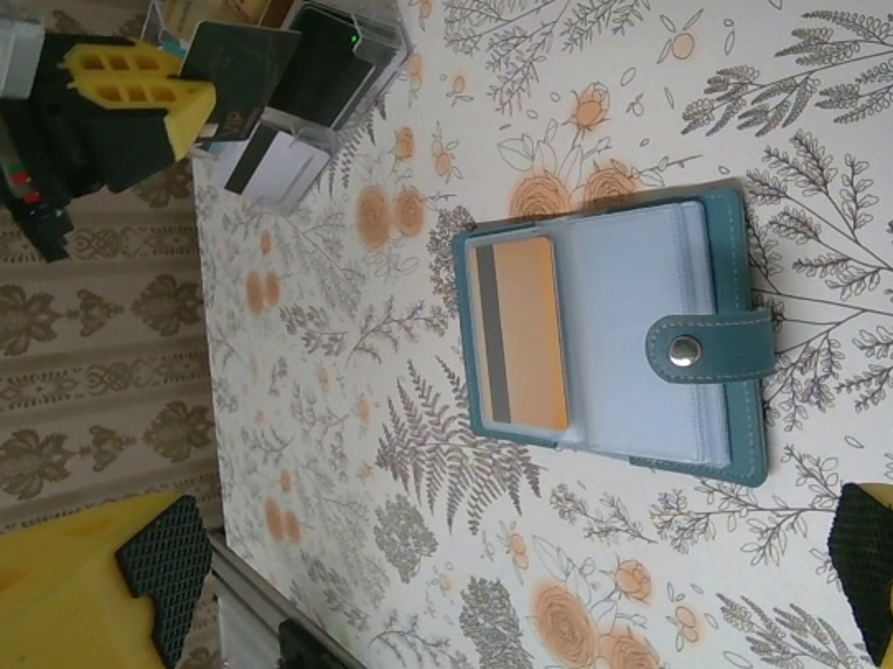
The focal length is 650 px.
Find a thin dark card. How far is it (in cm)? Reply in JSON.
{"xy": [244, 76], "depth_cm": 33.3}
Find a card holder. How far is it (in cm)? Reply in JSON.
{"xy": [613, 340], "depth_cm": 25.6}
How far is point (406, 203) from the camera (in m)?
0.375
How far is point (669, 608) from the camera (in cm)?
25.8
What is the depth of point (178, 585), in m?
0.087
